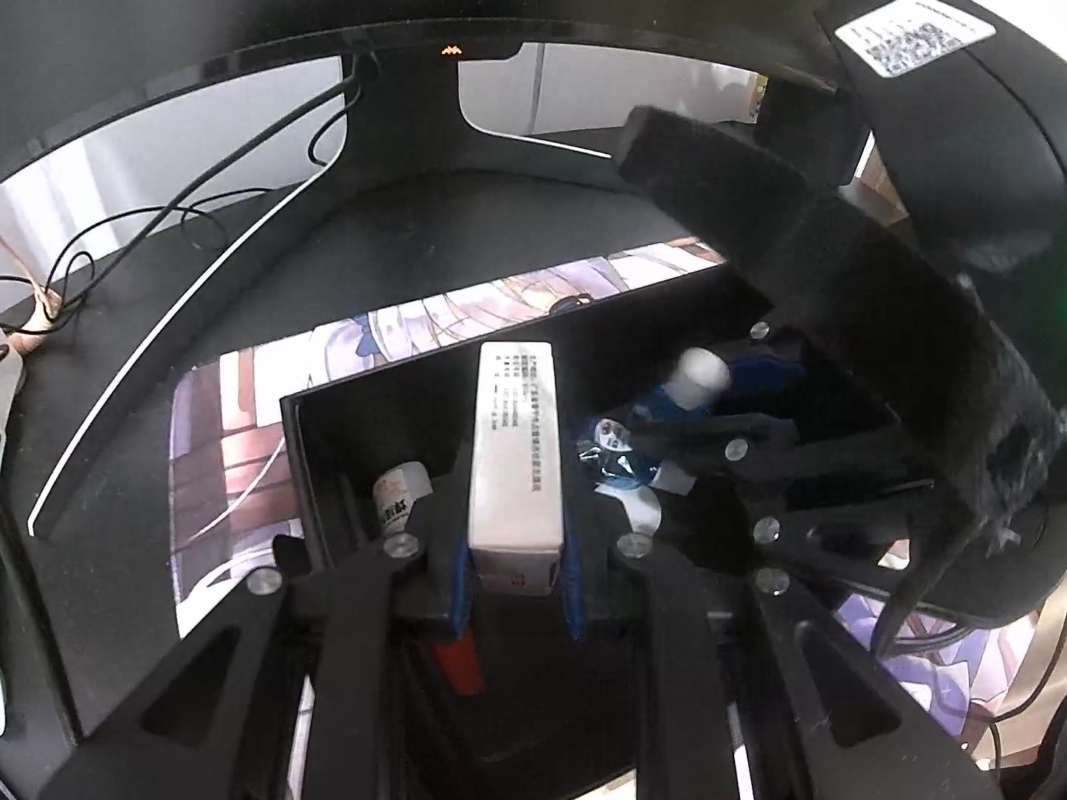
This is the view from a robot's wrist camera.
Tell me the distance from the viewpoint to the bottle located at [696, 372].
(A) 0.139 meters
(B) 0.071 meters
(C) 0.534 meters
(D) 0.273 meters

(A)

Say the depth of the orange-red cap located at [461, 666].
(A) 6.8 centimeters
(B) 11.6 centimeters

(B)

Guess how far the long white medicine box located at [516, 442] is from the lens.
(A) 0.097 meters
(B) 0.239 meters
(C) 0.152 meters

(A)

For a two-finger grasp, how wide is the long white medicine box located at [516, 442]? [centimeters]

1.9 centimeters

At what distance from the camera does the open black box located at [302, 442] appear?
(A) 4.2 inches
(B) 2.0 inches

(A)

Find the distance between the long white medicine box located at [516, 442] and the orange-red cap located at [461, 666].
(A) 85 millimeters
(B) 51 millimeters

(A)

